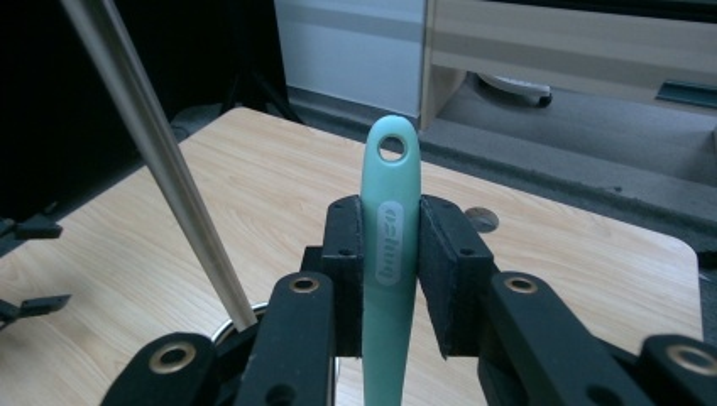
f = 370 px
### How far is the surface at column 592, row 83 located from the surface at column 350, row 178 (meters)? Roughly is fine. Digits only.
1.1

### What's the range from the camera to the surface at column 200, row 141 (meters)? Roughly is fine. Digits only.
0.7

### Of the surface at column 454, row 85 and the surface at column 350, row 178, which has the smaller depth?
surface at column 350, row 178

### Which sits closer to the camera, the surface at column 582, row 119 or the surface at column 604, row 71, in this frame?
surface at column 604, row 71

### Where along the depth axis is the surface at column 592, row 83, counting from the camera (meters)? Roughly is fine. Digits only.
1.3

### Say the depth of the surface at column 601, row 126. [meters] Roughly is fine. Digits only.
1.7

